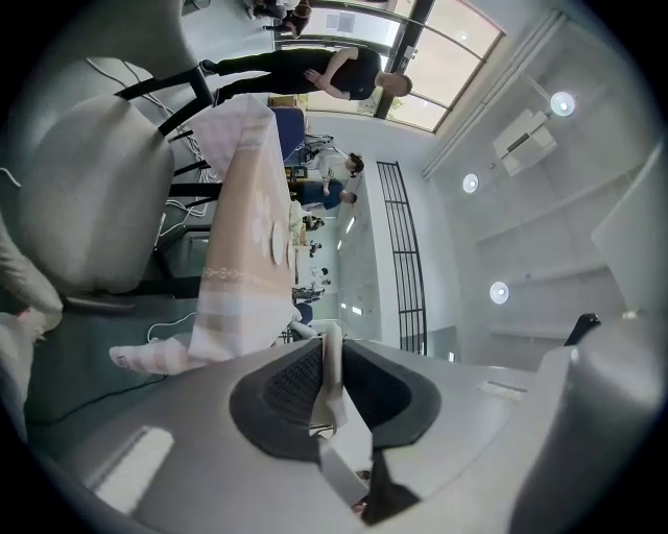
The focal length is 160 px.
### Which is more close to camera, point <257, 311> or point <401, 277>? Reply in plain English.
Point <257, 311> is nearer.

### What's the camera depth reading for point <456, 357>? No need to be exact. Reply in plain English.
About 3.5 meters.

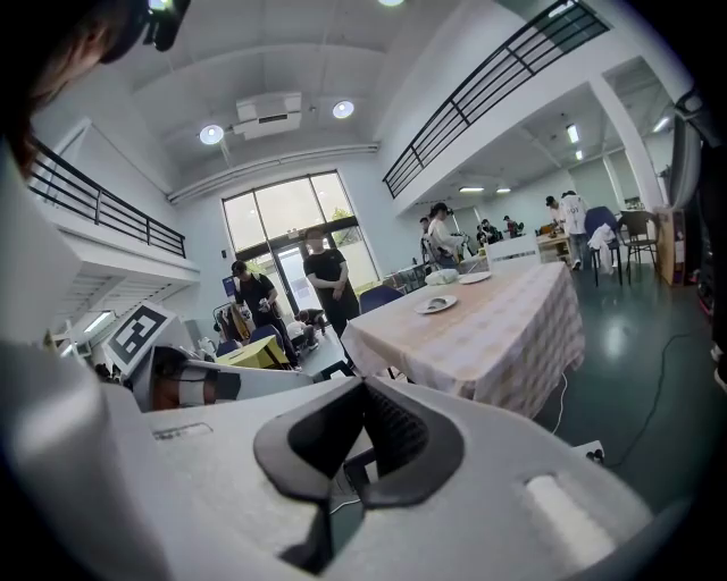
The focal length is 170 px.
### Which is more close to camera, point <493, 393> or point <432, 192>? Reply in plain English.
Point <493, 393> is nearer.

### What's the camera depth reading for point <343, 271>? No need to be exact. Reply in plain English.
About 1.8 meters.

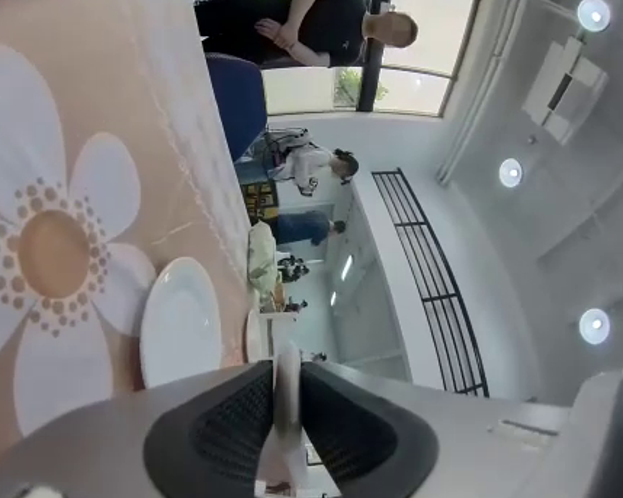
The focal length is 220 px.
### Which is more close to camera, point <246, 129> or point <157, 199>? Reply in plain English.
Point <157, 199> is nearer.

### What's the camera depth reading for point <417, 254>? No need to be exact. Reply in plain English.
About 3.8 meters.

